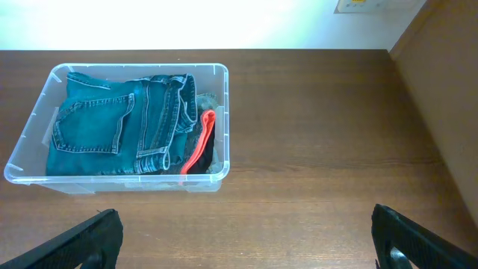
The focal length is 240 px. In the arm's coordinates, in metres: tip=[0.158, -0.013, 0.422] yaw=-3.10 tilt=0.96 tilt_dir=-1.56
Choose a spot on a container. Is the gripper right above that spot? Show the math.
Container: pixel (224, 112)
Where the gripper would land: (227, 266)
Offset right in the image: about -0.014 m
Offset up in the image: about 0.267 m
Image right, in the arm's axes = (cos(yaw), sin(yaw)) = (cos(-3.10), sin(-3.10)) = (-0.999, -0.042)
Image up, in the arm's axes = (-sin(yaw), cos(yaw)) = (0.042, -0.999)
Move = offset right * image right + offset up * image up = -0.014 * (-0.999, -0.042) + 0.267 * (0.042, -0.999) = (0.025, -0.266) m
Target = tip + move = (0.158, -0.013) + (0.025, -0.266) = (0.183, -0.279) m
Distance to move = sqrt(0.025^2 + (-0.266)^2) = 0.267 m
Lined up (within 0.02 m)? 0.267 >= 0.02, so no
